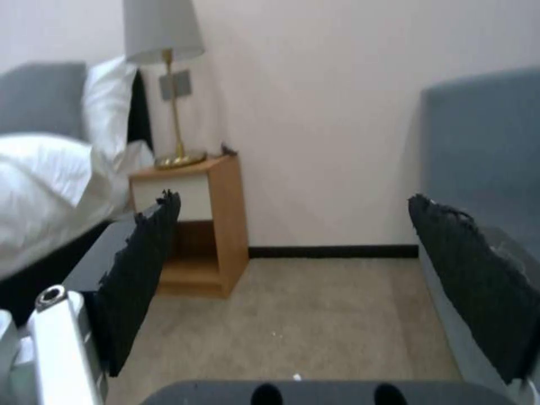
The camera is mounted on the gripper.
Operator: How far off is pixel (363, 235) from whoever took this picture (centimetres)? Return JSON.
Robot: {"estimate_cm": 129.2}
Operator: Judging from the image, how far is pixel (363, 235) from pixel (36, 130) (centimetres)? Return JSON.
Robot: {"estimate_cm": 138.7}
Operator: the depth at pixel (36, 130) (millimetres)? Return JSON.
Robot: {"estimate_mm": 1027}
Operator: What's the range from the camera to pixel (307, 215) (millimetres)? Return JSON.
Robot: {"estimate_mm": 1346}
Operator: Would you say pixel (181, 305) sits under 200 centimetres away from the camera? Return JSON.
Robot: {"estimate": true}
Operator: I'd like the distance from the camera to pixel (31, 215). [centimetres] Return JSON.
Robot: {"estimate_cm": 82.1}
